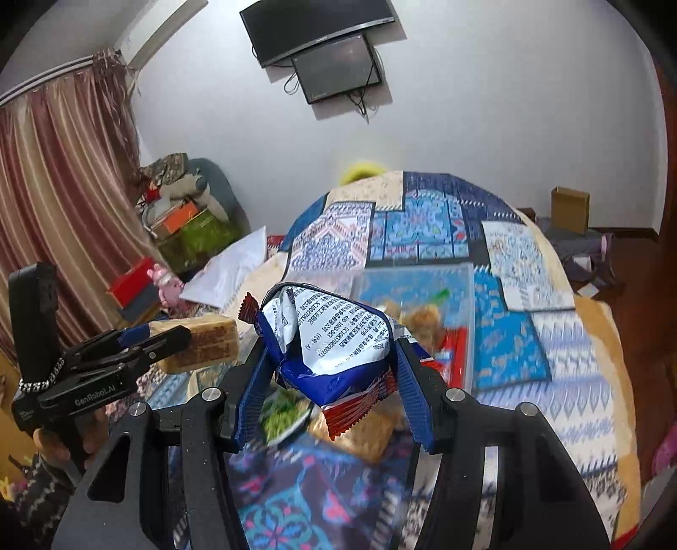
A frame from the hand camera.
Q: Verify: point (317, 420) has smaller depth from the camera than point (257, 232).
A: yes
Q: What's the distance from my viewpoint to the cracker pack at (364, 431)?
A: about 20.3 cm
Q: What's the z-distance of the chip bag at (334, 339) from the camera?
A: about 10.0 cm
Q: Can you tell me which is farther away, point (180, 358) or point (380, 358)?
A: point (180, 358)
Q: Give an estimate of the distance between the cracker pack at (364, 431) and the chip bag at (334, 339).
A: about 15.5 cm
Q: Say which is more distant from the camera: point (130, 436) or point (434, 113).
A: point (434, 113)
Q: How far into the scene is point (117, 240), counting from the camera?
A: about 133.7 cm
